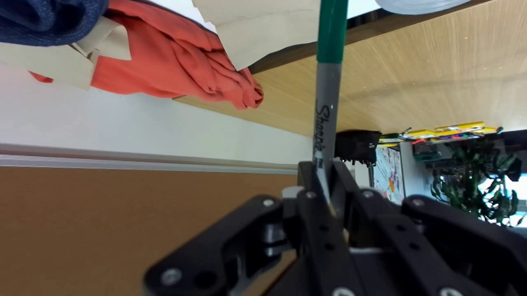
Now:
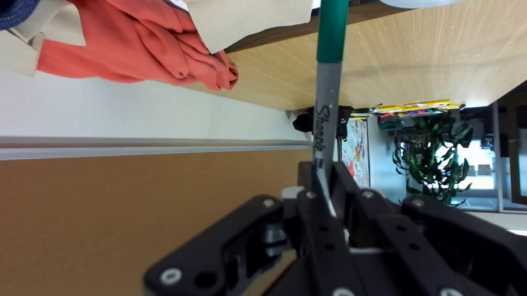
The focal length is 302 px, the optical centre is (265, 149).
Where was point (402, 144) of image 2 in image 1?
[441, 177]
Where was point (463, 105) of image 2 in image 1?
[501, 128]
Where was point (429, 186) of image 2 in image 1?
hidden
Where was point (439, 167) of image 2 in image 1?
[484, 199]
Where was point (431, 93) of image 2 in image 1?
[462, 114]
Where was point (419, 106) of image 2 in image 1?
[452, 130]
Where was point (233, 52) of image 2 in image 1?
[258, 72]
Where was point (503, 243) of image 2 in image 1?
on the gripper
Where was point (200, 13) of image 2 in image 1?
[226, 32]
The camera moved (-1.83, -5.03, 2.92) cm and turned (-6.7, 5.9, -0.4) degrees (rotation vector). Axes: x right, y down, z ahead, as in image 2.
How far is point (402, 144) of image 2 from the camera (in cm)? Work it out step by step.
Match in image 1: (441, 177)
Lens distortion: small
With the camera's turn undone = (441, 177) rotated by (6.7, -5.9, 0.4) degrees = (401, 142)
Shift in y = 142 - 144 = -2 px, too small to triangulate
Depth ≈ 529.1 cm
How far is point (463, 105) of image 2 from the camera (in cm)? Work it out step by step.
Match in image 1: (501, 128)
Lens distortion: small
With the camera's turn undone = (501, 128) rotated by (6.7, -5.9, 0.4) degrees = (458, 96)
Shift in y = 96 - 105 = -9 px, too small to triangulate
Depth ≈ 159.8 cm
